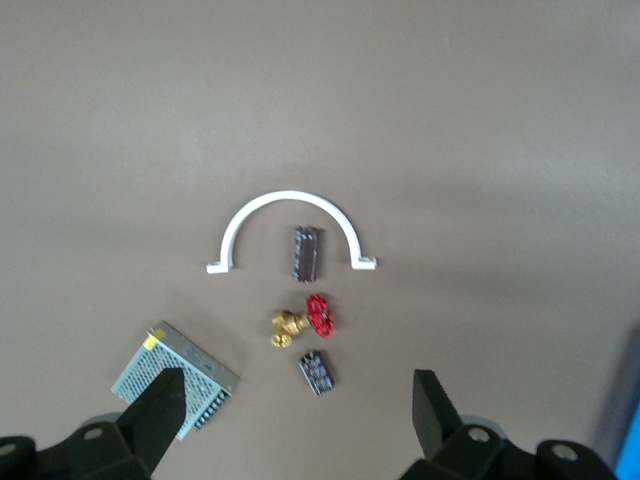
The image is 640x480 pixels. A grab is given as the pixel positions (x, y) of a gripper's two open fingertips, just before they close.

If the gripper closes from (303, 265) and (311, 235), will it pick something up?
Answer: No

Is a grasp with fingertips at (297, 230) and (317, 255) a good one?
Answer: No

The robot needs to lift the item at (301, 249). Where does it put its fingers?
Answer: [[288, 251], [326, 253]]

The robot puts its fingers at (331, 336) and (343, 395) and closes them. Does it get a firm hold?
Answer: No

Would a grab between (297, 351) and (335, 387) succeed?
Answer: Yes

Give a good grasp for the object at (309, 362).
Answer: [[301, 375], [335, 361]]

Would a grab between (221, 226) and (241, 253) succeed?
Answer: No

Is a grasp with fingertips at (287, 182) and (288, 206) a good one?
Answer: Yes

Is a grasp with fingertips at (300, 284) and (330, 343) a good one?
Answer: Yes

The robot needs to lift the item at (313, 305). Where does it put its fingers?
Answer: [[310, 279], [329, 344]]

